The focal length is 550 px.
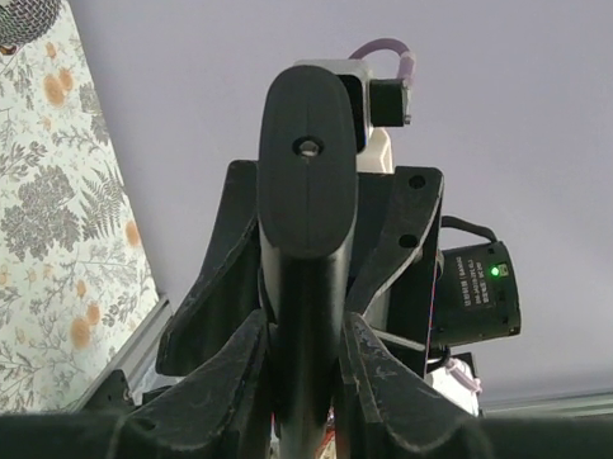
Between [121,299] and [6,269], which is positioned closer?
[6,269]

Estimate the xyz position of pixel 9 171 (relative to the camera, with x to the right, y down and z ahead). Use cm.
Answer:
(-31.6, -6.1, 58.7)

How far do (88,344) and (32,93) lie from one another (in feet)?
1.008

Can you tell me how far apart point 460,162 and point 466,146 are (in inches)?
1.01

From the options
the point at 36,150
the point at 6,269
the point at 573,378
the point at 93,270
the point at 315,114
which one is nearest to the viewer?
the point at 315,114

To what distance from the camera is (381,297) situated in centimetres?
21.1

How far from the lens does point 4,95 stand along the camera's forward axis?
0.600m

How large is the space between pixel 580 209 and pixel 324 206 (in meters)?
0.846

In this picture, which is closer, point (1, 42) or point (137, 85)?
point (1, 42)

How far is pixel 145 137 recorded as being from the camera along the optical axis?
0.844 meters

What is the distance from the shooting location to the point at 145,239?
2.933ft

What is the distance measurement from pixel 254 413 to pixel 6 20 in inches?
7.66

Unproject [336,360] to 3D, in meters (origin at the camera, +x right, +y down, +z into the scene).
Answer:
(0.006, 0.025, 0.102)

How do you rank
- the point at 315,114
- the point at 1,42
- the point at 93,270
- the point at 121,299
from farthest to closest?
1. the point at 121,299
2. the point at 93,270
3. the point at 1,42
4. the point at 315,114

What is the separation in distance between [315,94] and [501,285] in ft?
0.799

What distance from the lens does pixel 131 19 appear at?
0.796 metres

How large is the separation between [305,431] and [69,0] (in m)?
0.842

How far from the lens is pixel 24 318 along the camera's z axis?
1.869 feet

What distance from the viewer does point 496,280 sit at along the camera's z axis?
297mm

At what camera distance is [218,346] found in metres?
0.195

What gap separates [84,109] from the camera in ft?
2.509

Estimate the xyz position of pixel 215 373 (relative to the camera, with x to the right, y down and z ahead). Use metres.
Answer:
(-0.016, 0.025, 0.093)
